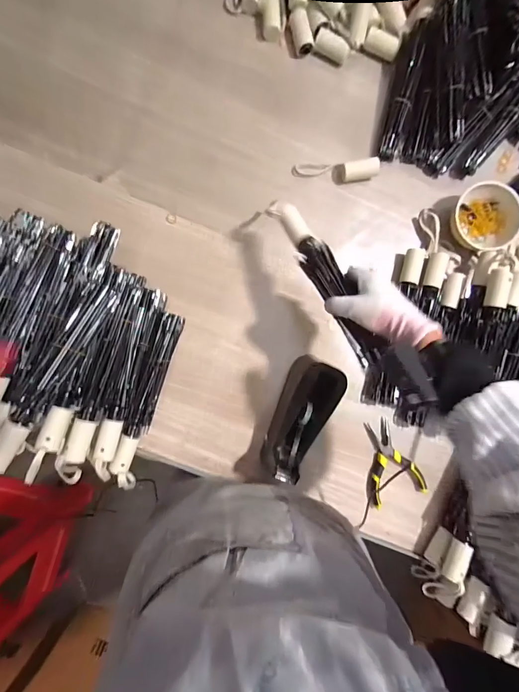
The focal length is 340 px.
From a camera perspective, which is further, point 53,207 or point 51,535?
point 51,535

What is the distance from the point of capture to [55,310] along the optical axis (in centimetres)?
47.7

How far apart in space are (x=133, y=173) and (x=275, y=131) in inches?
10.53

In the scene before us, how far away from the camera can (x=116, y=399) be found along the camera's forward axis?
0.526m

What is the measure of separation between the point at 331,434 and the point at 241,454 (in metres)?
0.171

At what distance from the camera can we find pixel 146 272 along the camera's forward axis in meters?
0.588

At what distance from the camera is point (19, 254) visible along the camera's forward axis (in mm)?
439

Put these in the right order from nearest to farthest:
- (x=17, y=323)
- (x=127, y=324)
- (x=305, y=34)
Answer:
(x=17, y=323), (x=127, y=324), (x=305, y=34)

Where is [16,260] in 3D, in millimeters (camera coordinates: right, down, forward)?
(-314, -111, 436)

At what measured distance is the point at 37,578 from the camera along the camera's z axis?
1005 millimetres

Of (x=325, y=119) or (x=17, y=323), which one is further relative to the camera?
(x=325, y=119)

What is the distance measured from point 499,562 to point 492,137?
66.4cm

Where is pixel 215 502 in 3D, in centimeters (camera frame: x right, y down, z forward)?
(-5.5, 19.5, 42.3)

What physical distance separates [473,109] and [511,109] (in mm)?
59

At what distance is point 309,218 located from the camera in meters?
0.621

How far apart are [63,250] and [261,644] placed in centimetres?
50.3

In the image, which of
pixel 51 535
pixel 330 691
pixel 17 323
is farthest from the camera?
pixel 51 535

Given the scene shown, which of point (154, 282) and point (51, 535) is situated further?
point (51, 535)

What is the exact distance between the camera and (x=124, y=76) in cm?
54.6

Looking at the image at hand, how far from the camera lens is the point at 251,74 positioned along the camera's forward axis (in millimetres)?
638

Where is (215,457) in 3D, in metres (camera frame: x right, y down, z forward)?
(-0.079, 0.199, 0.607)

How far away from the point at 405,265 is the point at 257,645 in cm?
58.2

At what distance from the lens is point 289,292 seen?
652 mm
